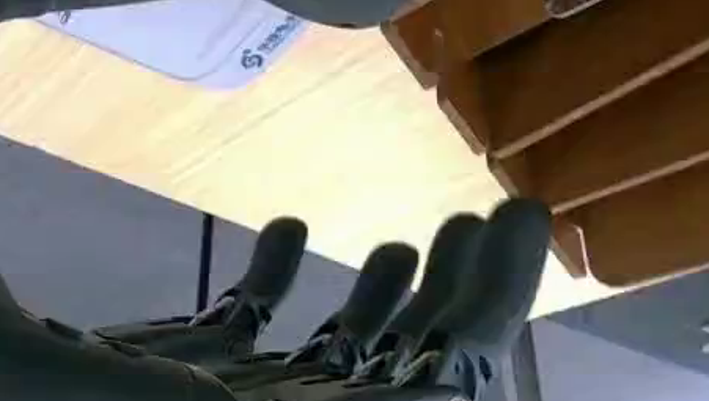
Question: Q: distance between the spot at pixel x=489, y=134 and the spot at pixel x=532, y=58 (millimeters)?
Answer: 25 millimeters.

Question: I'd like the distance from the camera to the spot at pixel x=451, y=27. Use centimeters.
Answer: 20.0 centimeters.

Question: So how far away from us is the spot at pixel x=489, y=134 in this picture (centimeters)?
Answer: 19.9 centimeters.

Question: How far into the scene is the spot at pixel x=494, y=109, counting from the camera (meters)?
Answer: 0.201 meters.

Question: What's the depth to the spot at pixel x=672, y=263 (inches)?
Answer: 7.9 inches.

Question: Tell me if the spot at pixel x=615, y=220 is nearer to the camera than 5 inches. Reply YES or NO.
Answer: NO.

